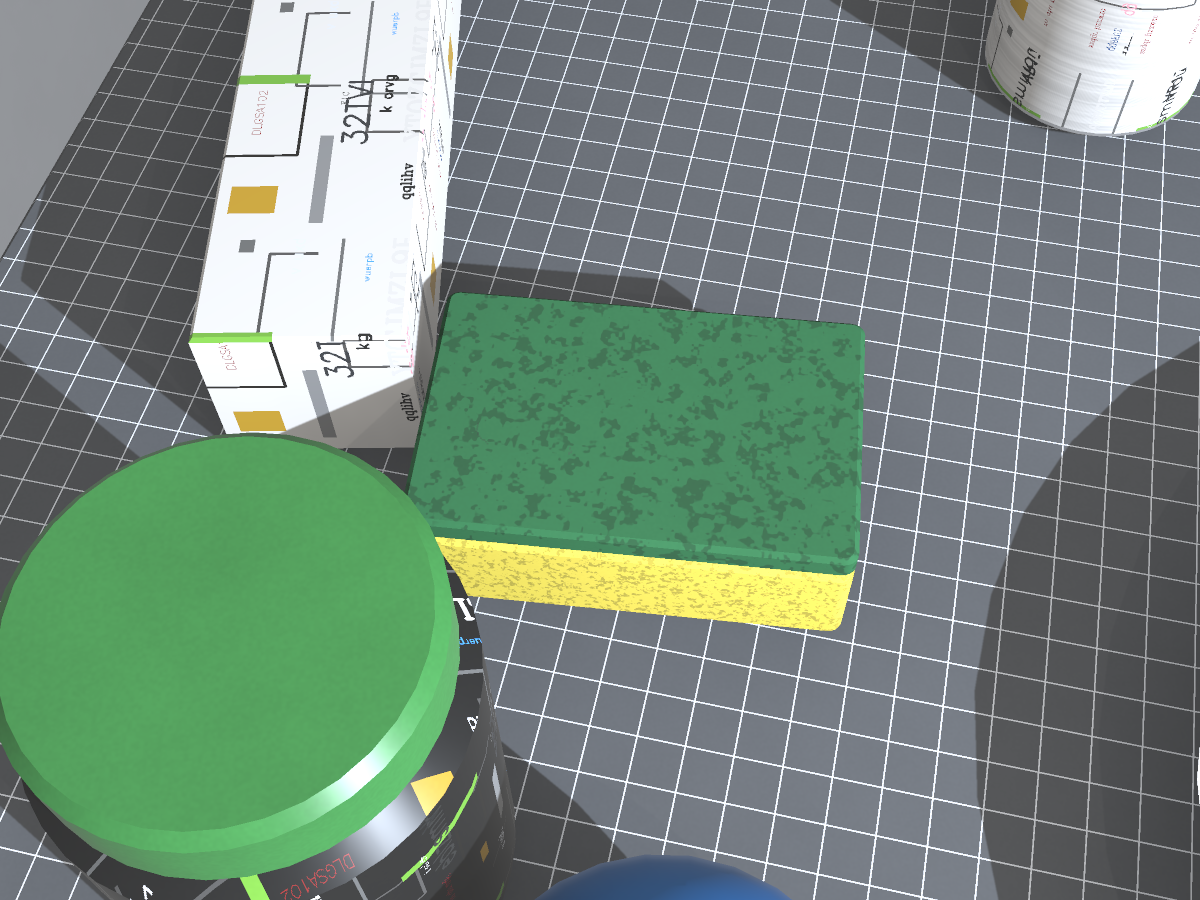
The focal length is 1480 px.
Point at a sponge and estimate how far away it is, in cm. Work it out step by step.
Position in the image: (645, 458)
Opposite edges: (415, 442), (860, 479)
Apparent span = sqrt((860 - 415)^2 + (479 - 442)^2) = 447 px
True span: about 8.6 cm
Distance from the camera = focal length * true span / apparent span = 1480 * 8.6 / 447 = 28.5 cm
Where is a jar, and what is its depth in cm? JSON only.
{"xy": [254, 685], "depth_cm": 19.0}
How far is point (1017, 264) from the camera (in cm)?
34.9
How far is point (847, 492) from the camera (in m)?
0.28
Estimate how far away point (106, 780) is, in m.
0.18
